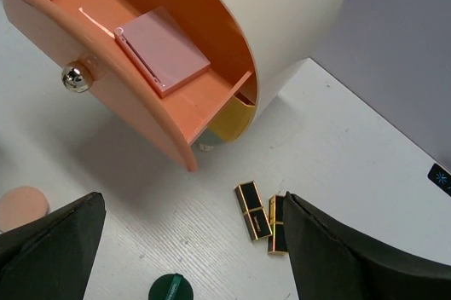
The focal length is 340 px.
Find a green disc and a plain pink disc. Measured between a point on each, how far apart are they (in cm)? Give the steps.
Green disc: at (170, 295), depth ≈ 38.4 cm
Plain pink disc: at (24, 204), depth ≈ 39.1 cm
Offset in the image plane ≈ 20.2 cm
Depth offset = 39.1 - 38.4 = 0.7 cm
Distance = √(offset in the image plane² + depth offset²) = √(20.2² + 0.7²) = 20.2 cm
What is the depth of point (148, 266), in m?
0.40
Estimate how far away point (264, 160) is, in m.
0.48
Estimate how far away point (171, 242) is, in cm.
41.5
